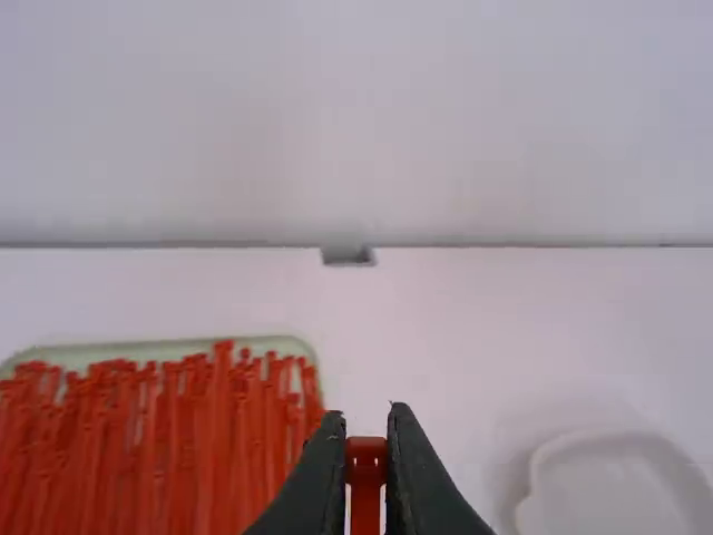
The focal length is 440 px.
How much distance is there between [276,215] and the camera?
0.502m

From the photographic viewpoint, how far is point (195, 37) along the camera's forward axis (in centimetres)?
34.1

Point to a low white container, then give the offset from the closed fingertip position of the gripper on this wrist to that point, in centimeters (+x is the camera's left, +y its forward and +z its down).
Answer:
(613, 480), offset (-23.9, 32.2, 16.8)

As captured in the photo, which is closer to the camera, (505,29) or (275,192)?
(505,29)

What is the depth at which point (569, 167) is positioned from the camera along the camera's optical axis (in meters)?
0.547

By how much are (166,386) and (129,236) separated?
0.196 meters

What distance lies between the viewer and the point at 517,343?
1.658ft

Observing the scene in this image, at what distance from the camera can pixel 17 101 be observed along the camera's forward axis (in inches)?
13.75

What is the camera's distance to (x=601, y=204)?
2.030 ft

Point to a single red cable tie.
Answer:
[367, 469]

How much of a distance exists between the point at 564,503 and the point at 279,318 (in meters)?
0.321

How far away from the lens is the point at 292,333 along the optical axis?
0.443 meters

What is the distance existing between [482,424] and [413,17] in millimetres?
378

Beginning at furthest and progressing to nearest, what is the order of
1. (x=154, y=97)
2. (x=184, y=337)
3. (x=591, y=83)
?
(x=591, y=83)
(x=184, y=337)
(x=154, y=97)

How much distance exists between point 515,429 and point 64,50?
1.672 feet

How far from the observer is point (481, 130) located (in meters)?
0.472

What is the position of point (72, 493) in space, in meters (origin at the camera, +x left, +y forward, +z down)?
(0.206, 0.303, 0.156)

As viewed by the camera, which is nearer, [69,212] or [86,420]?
[86,420]

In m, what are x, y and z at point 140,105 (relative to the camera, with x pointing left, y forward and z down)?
(0.194, 0.372, -0.144)
